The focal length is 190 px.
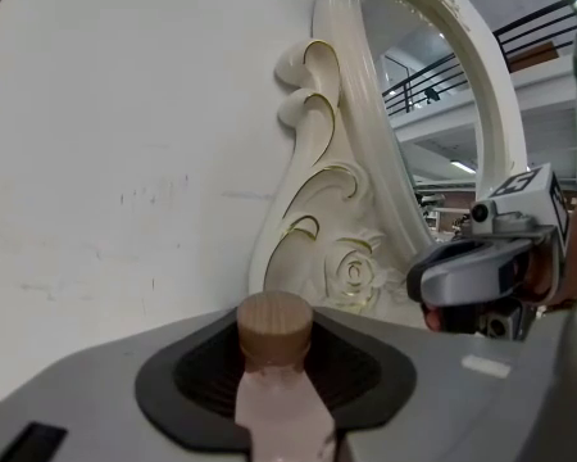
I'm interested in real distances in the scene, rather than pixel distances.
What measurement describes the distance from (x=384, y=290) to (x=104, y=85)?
0.398m

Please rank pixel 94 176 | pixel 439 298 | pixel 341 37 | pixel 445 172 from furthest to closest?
pixel 445 172 > pixel 341 37 > pixel 94 176 > pixel 439 298

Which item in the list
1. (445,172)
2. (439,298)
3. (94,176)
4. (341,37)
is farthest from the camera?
(445,172)

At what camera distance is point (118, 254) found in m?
0.152

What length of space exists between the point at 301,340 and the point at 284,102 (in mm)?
198

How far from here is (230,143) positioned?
169 mm

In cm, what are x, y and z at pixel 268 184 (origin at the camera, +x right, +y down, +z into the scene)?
(-1.9, -4.6, 18.3)

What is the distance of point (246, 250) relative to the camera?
0.185 metres

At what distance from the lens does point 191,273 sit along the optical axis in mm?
175

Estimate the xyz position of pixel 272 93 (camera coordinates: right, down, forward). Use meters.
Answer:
(-0.014, -0.142, 0.170)

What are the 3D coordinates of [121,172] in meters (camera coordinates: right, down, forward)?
(-0.162, -0.054, 0.142)

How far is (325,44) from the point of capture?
0.140 meters

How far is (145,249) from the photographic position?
0.160m

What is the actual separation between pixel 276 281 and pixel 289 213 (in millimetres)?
64

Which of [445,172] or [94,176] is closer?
[94,176]

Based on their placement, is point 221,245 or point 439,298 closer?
point 439,298

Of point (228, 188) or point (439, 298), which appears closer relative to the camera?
point (439, 298)

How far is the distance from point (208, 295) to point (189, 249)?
0.051m

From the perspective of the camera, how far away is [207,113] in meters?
0.158

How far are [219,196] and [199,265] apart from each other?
0.229ft

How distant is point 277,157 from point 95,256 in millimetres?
218

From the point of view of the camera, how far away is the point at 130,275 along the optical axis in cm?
15.8

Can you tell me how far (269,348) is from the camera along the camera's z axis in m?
0.085
